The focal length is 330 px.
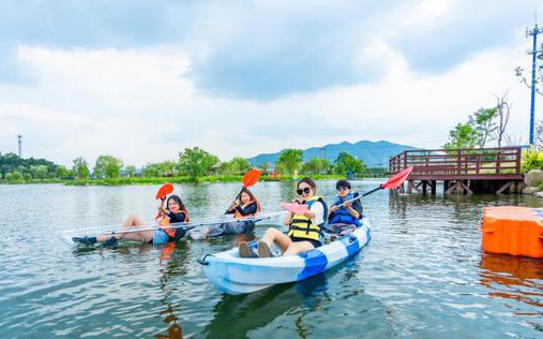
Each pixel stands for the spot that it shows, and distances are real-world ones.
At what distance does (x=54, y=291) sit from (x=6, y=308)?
74 cm

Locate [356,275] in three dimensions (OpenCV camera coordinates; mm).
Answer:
(1581, 2000, 6324)

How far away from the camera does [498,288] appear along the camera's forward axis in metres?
5.45

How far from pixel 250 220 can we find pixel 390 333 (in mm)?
6763

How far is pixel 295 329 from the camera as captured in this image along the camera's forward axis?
13.8 ft

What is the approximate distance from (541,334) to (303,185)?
3835mm

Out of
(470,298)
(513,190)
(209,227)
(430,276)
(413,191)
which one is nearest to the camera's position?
(470,298)

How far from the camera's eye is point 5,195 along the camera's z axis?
111 ft

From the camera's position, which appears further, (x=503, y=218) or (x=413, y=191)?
(x=413, y=191)

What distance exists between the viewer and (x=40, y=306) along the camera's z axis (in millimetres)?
4971

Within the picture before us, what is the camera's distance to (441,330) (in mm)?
4138

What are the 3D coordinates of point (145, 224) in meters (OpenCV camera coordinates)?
(-3.63, 1.60, 9.36)

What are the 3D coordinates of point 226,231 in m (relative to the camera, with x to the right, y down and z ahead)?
(-1.40, 1.92, 10.20)

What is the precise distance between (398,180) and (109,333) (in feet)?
25.2

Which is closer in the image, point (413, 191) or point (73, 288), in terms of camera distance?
point (73, 288)

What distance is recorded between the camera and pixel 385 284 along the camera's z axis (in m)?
5.77

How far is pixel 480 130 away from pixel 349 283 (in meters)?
40.2

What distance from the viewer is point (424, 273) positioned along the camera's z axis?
20.8ft

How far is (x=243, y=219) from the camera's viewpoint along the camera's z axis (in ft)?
33.1

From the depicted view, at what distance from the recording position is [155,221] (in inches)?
381

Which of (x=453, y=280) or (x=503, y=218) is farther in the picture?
(x=503, y=218)

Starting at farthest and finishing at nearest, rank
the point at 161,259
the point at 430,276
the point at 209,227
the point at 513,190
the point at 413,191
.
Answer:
the point at 413,191 > the point at 513,190 > the point at 209,227 > the point at 161,259 > the point at 430,276

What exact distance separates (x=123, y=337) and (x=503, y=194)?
24.5 meters
